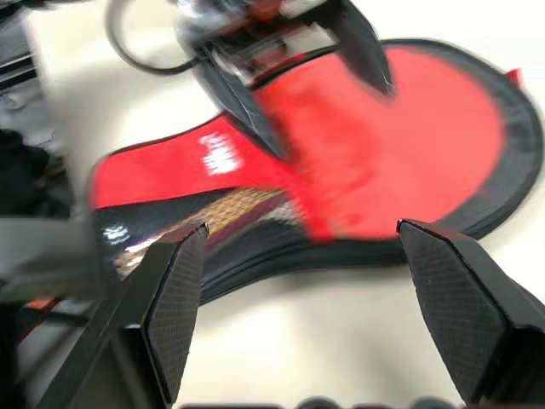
> Point (x=221, y=138) nearer to the lens than point (x=378, y=62)?
nope
> I want the depth gap: how far behind point (x=513, y=365) is point (x=198, y=270)?
It's 3 centimeters deeper.
> What is the depth value of point (x=349, y=191)?
About 19 centimeters from the camera.
> What is the distance between the camera and point (x=476, y=285)?
7 centimeters.
> In this picture, how far from the camera is point (x=520, y=187)?
19 centimeters from the camera.
